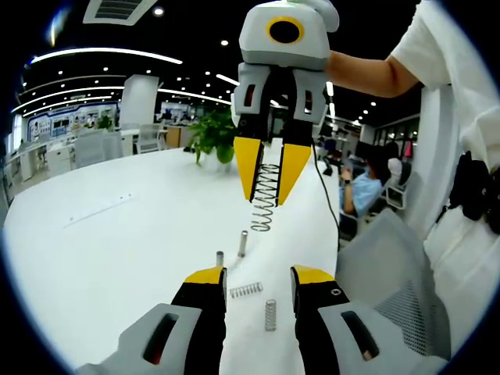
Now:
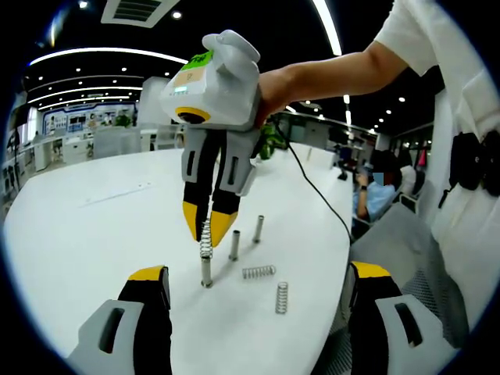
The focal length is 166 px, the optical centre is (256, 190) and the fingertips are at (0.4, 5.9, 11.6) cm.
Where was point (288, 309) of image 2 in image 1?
[277, 327]
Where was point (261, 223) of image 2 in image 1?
[245, 238]
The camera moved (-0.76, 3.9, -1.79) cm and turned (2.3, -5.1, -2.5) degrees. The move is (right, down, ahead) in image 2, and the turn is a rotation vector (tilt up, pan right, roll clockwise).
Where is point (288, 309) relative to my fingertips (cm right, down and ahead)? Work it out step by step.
In image 1: (277, 327)
Lens distortion: too large to triangulate
Depth by eye ≈ 18.9 cm
Right of the camera ≈ 4.6 cm
Down from the camera ≈ 16.9 cm
Offset = (right, down, depth) - fingertips = (4.6, 16.9, 18.9) - (0.4, 5.9, 11.6) = (4.2, 11.0, 7.3) cm
Would the fingertips close on that exact spot? no
